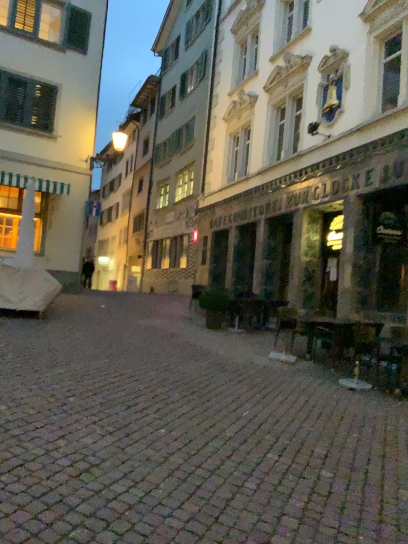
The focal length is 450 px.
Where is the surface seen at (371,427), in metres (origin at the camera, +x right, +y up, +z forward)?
(1.66, -1.58, 4.44)

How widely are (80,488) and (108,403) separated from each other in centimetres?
150

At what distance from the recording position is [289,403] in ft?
15.7

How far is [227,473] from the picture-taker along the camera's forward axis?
10.1 feet

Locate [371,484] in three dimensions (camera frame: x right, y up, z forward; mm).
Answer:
(1219, -1578, 3266)

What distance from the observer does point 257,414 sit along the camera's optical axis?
4355mm

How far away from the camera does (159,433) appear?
3.59 metres

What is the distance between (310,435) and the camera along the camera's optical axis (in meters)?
4.00

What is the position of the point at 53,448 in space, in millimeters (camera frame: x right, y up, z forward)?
(-1008, -1225, 3037)

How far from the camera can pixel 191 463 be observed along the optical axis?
3.15 meters

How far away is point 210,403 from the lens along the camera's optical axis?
14.9 feet

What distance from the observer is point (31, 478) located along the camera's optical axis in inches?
103

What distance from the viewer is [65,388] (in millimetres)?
4277

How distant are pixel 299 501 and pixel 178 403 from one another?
5.91ft
